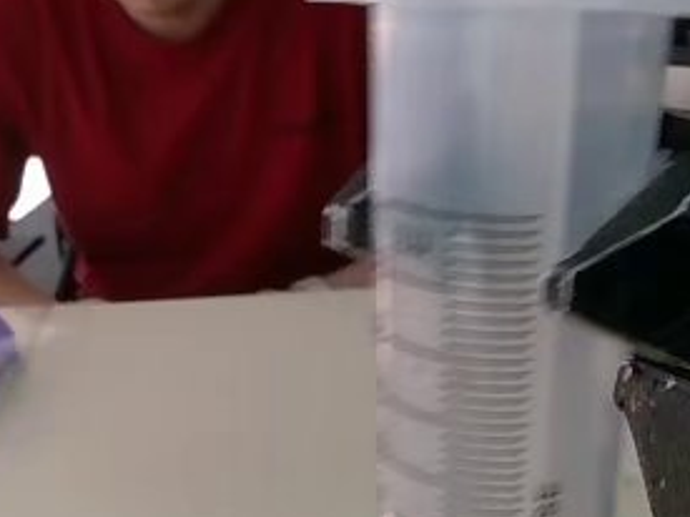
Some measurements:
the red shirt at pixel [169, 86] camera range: 92 cm
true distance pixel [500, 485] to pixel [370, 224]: 4 cm
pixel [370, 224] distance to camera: 16 cm
